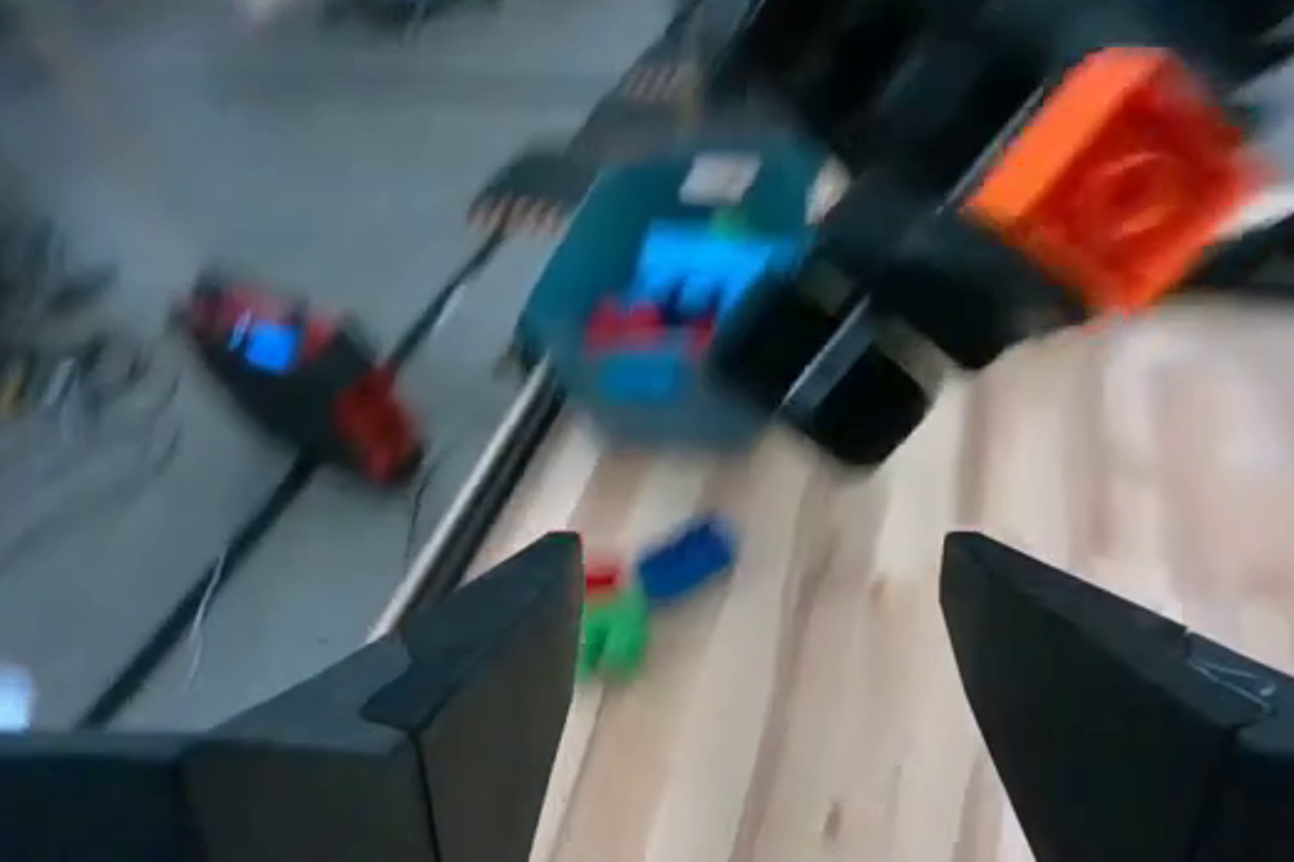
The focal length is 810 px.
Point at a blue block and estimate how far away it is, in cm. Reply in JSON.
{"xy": [694, 555], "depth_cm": 53.1}
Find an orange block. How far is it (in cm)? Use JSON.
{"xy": [1123, 177], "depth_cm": 13.3}
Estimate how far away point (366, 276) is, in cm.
248.4
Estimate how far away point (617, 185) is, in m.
0.70
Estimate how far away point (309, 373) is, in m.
1.55
